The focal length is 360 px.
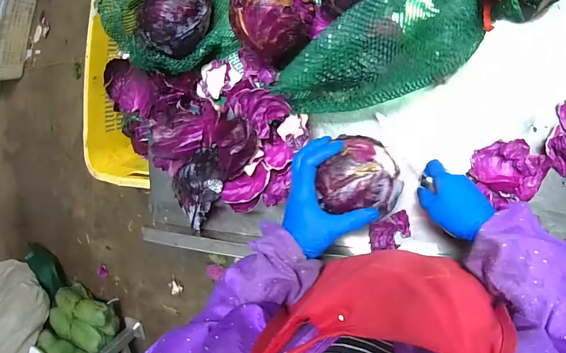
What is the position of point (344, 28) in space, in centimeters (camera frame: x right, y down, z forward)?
(6.0, -16.4, 37.0)

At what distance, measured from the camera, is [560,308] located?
25.4 cm

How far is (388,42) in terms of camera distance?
14.75 inches

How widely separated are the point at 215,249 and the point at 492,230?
0.384 metres

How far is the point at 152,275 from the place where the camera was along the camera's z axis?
58.55 inches

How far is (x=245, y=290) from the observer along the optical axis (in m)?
0.374

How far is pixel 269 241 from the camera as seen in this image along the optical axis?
393mm

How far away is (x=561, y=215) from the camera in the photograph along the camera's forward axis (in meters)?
0.397

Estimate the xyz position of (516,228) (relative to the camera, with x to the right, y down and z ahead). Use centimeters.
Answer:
(24.8, 5.8, 32.7)

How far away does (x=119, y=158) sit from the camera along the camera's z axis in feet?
3.172

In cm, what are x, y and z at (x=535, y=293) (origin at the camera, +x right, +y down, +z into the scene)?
(24.1, 12.0, 27.6)

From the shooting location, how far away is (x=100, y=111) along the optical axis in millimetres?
885

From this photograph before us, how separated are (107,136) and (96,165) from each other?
0.276 feet

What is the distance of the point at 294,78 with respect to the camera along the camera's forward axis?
16.17 inches
